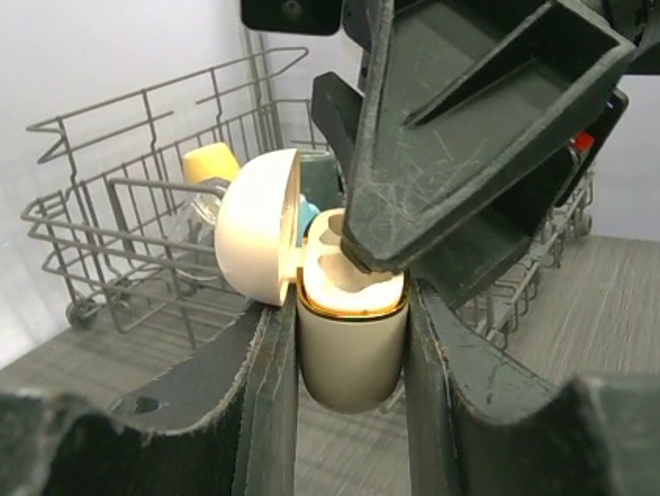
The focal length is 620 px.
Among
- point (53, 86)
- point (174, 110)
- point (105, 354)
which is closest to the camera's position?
point (105, 354)

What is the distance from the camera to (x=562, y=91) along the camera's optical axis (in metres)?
0.146

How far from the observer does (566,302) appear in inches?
24.64

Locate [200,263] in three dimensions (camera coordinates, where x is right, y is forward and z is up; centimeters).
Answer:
(-14.1, 68.8, -1.6)

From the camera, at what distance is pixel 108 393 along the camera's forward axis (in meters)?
0.598

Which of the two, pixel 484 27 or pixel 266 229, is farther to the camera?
pixel 484 27

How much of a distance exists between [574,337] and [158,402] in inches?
22.06

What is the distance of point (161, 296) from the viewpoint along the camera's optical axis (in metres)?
0.743

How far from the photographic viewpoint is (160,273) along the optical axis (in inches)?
30.95

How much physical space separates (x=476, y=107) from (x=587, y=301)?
1.783 ft

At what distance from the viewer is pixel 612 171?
0.756 meters

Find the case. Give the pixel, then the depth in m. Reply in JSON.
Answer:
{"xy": [354, 352], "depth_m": 0.118}

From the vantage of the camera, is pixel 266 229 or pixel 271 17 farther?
pixel 271 17

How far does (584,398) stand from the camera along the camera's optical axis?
0.112 feet

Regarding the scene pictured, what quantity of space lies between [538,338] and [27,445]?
588 millimetres

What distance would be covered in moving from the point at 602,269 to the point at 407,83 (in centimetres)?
61.0

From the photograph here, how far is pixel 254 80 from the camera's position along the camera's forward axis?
0.949 m

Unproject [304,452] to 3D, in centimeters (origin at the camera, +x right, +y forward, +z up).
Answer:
(-2.0, 49.3, -16.0)
